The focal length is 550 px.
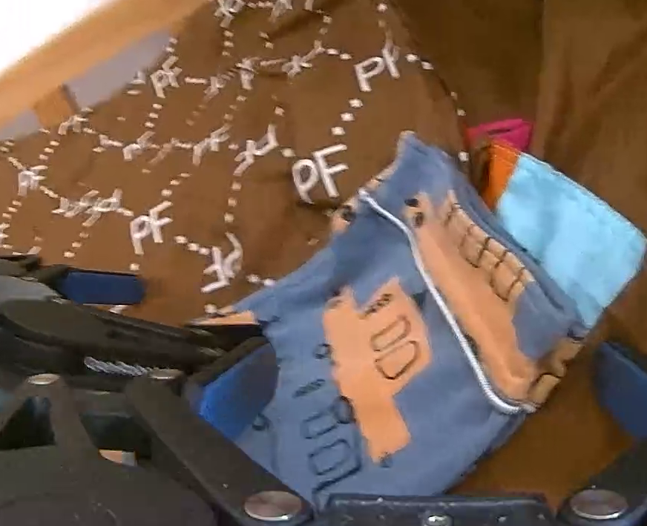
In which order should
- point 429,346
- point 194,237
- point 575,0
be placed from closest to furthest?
point 429,346 < point 575,0 < point 194,237

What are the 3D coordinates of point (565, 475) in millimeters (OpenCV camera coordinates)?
(58, 55, 122)

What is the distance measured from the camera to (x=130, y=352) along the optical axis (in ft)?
0.633

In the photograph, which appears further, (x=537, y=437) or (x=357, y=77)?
(x=357, y=77)

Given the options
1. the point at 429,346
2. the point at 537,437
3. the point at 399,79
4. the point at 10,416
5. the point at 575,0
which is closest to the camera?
the point at 10,416

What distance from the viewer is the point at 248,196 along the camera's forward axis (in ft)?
0.993

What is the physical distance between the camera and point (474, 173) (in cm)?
20.1

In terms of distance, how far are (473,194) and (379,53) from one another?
4.71 inches

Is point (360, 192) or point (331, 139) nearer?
point (360, 192)

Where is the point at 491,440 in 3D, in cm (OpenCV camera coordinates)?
(4.6, 5.1, 14.6)

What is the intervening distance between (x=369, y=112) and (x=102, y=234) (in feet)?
0.697

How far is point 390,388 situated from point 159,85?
394mm

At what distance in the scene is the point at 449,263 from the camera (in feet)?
0.584

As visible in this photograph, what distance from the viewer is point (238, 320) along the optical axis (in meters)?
0.276

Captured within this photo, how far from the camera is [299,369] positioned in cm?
22.7

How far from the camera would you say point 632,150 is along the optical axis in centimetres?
15.0

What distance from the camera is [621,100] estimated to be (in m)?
0.172

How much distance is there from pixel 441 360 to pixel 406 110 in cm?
12.3

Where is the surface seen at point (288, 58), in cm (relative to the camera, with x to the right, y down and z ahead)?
(-2.6, -12.9, 33.7)

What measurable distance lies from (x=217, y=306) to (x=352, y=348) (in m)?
0.112

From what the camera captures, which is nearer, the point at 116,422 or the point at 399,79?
the point at 116,422

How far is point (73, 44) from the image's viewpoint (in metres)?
0.515
